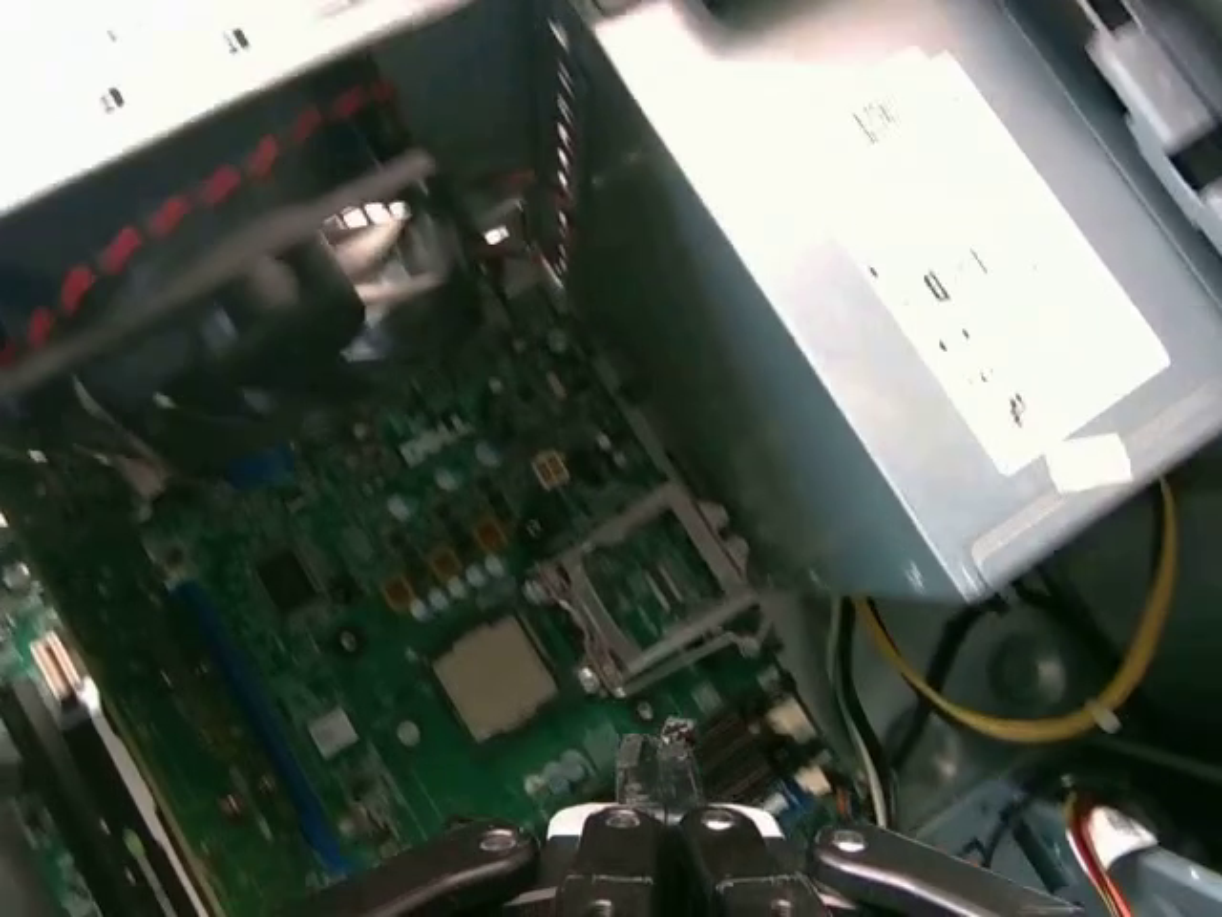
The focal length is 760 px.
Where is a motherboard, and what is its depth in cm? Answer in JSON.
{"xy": [358, 644], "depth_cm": 26.3}
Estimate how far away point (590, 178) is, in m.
0.194
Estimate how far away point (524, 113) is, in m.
0.193
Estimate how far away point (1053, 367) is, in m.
0.143
